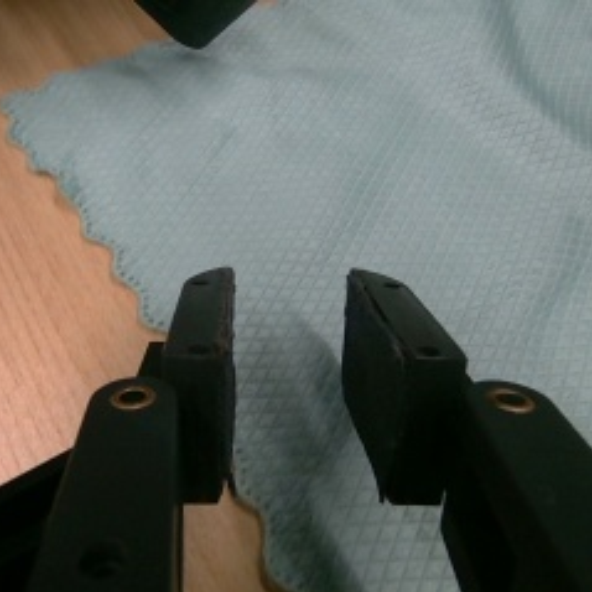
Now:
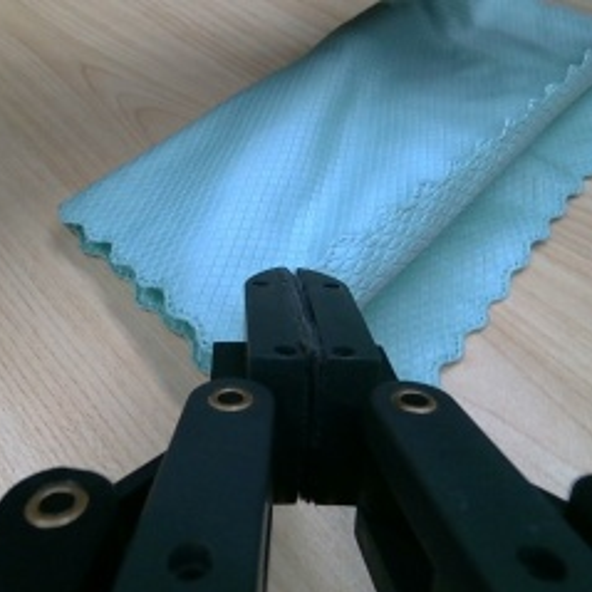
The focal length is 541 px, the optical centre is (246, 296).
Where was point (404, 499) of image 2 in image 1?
on the gripper
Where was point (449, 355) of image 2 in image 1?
out of view
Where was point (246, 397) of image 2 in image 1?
on the gripper
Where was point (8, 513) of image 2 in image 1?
on the gripper
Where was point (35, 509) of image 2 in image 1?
on the gripper
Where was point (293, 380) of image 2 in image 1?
on the gripper
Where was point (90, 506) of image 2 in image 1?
on the gripper
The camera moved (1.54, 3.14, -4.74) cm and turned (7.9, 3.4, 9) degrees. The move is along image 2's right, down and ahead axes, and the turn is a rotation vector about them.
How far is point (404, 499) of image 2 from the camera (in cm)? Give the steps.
Same point in image 1: it moves with the camera, so can't triangulate
Depth ~ 6.1 cm
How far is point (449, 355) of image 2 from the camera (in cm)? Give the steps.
Same point in image 1: out of view, so can't triangulate
Depth ~ 13.5 cm
